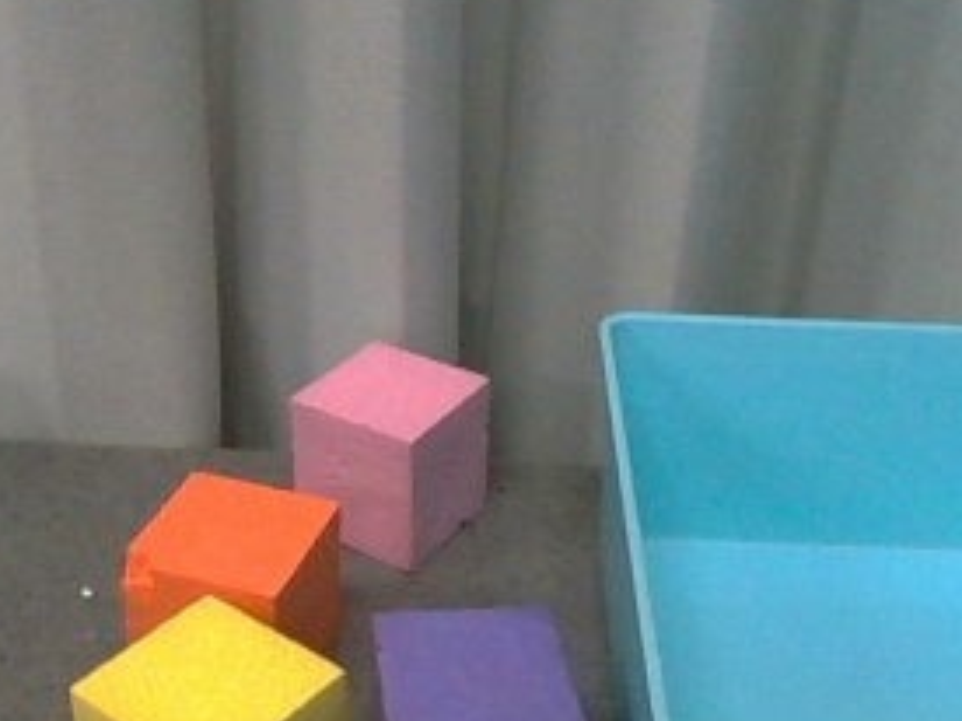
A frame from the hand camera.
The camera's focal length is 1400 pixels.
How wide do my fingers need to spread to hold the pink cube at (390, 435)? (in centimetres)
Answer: 8.0 centimetres
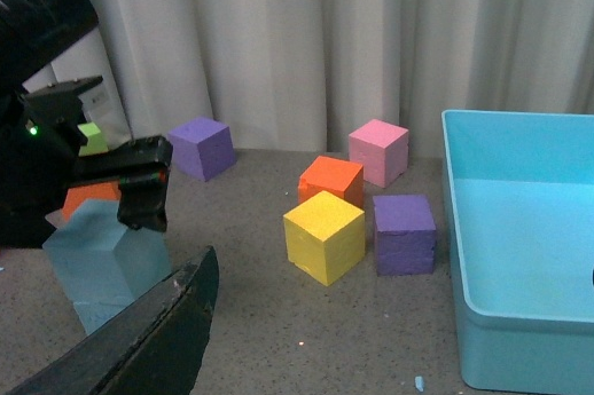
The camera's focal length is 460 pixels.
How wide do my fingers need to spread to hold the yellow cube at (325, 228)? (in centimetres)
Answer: 9.3 centimetres
